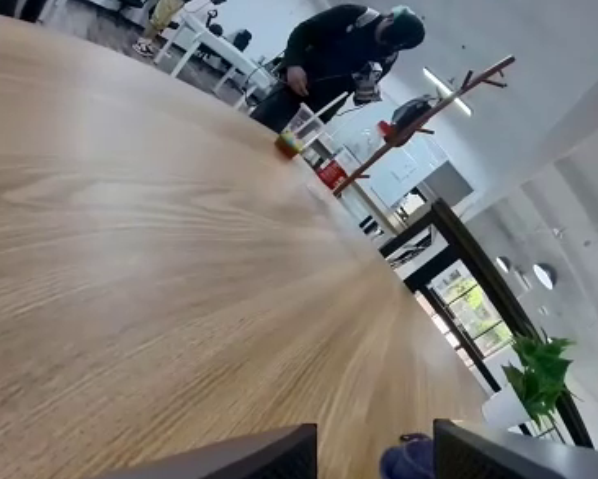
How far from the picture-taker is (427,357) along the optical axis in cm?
37.4

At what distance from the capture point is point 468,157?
4.216 meters

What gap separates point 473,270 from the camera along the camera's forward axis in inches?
26.36

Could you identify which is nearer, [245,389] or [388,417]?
[245,389]

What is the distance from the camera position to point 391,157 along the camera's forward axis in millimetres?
5078

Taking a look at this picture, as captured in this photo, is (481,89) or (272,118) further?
(481,89)

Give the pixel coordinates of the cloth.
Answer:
[409,476]

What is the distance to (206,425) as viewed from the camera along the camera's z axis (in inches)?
3.92

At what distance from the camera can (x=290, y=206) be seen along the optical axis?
15.96 inches

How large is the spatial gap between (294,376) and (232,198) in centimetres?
20.4

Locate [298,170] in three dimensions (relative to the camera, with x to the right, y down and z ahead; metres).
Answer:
(-0.005, -0.168, 0.632)

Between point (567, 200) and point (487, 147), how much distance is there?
71.69 inches

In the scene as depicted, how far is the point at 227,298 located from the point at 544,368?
62.4 centimetres

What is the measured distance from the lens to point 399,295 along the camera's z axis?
527 millimetres

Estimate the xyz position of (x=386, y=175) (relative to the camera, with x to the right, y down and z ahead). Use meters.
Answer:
(1.776, -1.419, 5.130)

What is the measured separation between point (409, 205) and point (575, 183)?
3.223 metres

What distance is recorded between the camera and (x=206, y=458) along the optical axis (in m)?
0.055

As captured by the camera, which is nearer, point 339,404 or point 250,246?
point 339,404
